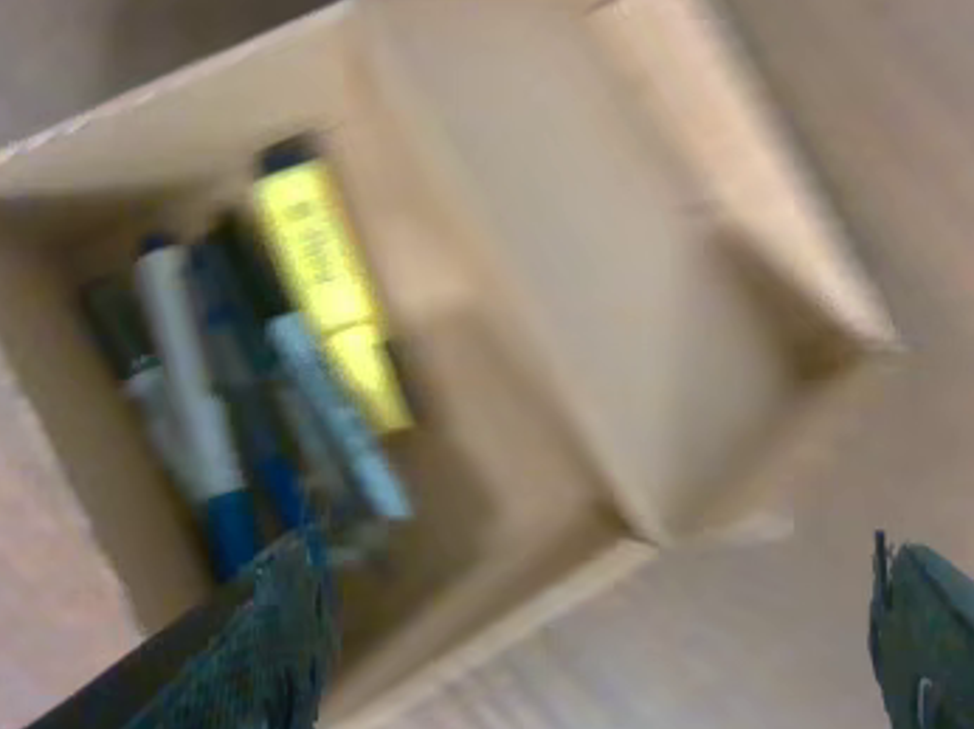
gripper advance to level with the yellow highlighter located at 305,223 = 25.6 centimeters.
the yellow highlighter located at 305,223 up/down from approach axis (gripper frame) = 6.6 centimeters down.
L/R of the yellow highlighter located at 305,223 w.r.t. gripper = Left.
